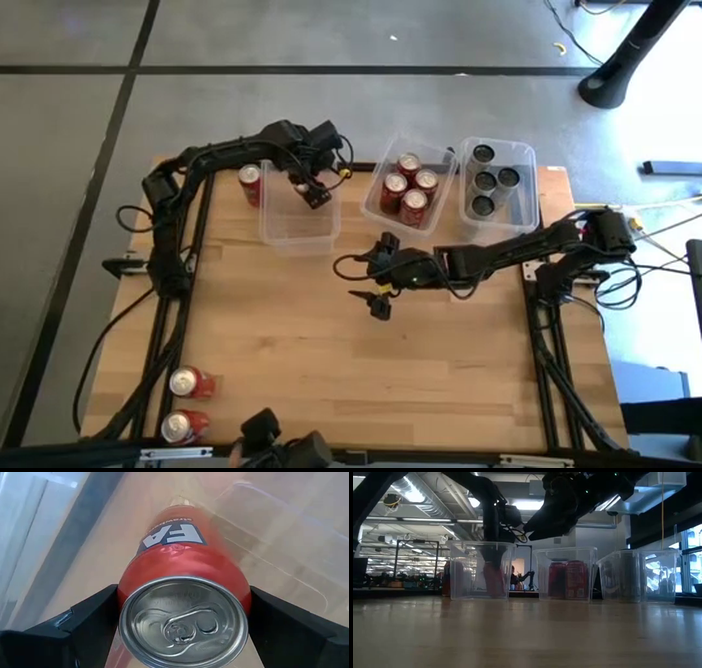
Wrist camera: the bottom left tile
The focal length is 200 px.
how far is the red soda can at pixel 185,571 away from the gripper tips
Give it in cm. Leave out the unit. 3.4
